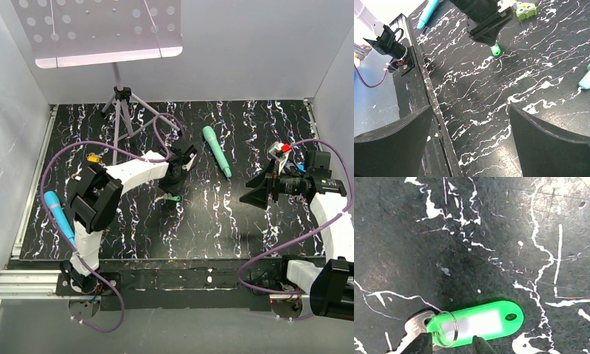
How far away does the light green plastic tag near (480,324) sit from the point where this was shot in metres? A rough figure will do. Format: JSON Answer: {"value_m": 0.16}
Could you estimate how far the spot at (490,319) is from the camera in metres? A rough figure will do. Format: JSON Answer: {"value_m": 0.15}
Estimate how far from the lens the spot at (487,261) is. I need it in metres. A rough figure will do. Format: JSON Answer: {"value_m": 0.15}
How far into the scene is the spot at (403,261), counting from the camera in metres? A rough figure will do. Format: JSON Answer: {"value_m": 0.15}
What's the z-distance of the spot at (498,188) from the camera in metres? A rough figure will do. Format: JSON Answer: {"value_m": 0.13}
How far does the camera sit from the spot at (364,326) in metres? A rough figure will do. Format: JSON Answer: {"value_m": 0.16}
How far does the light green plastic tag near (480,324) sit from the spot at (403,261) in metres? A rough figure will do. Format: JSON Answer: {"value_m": 0.05}
